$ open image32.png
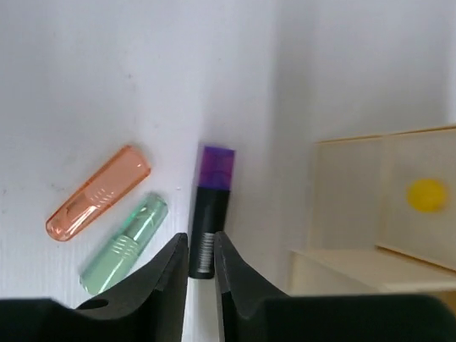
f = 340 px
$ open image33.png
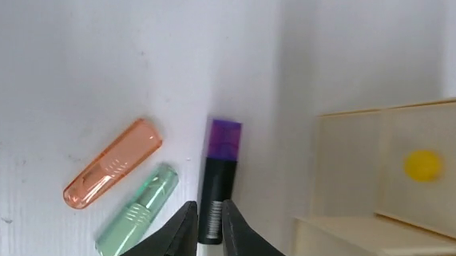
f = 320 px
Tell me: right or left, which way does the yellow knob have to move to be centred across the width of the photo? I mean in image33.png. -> left
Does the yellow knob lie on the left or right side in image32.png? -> right
